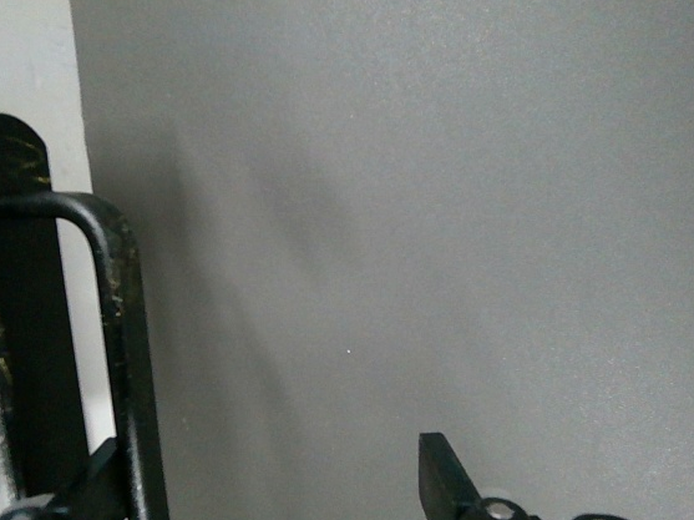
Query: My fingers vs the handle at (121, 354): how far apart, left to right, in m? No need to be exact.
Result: 0.04 meters left, more or less.
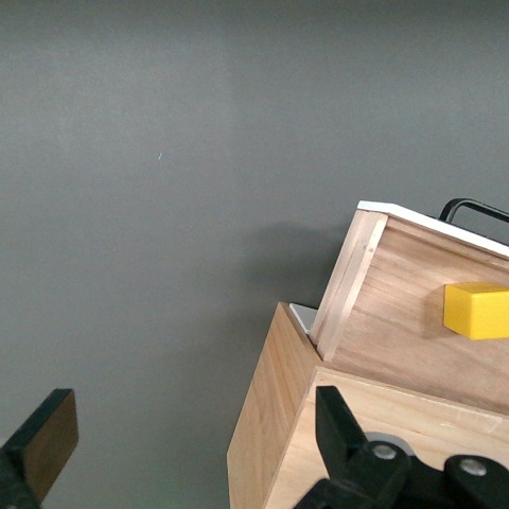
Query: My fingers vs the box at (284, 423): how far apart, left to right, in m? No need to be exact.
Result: 0.07 meters right, more or less.
